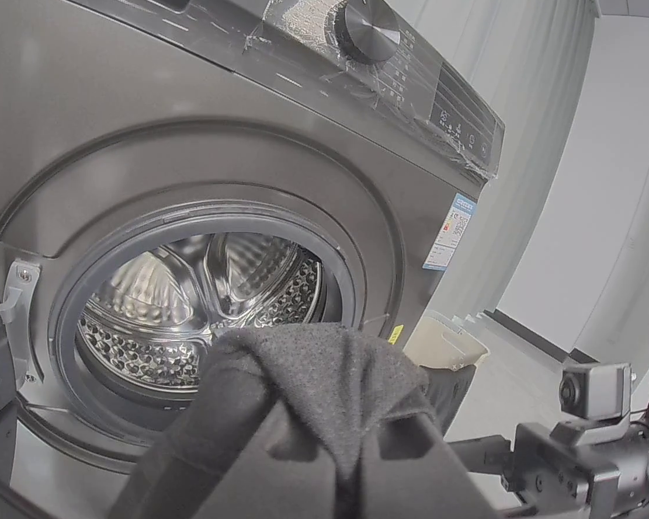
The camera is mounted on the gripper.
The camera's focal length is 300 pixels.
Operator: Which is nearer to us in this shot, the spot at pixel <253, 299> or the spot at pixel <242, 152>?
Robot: the spot at pixel <242, 152>
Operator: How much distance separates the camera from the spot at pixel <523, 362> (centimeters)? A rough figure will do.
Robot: 178 centimetres
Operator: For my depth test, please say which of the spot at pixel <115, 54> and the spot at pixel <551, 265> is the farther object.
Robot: the spot at pixel <551, 265>
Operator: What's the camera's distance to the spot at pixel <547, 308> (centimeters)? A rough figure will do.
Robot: 203 centimetres
